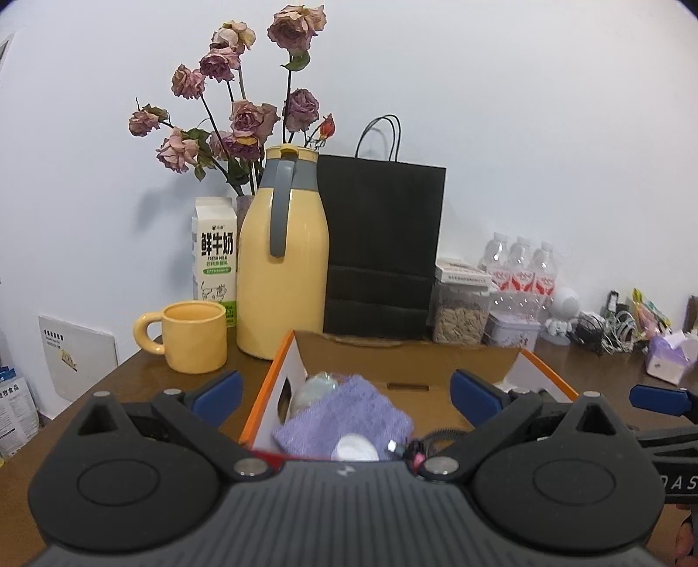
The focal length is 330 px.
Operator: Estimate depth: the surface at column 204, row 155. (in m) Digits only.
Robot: 0.497
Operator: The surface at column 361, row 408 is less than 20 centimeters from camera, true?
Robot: No.
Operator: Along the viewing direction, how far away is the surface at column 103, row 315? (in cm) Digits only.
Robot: 75.7
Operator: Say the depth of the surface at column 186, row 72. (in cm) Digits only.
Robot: 41.9
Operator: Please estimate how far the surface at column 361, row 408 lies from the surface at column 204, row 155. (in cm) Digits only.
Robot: 48.1
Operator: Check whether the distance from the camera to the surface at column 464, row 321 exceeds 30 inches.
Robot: No.
